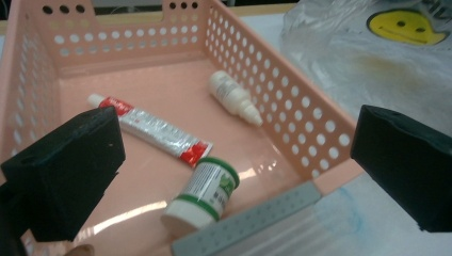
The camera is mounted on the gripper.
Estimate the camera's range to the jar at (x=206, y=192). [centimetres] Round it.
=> Maybe 16 cm.
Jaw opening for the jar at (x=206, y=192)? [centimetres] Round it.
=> Somewhere near 3 cm.
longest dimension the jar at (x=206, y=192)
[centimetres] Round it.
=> Best guess, 6 cm.
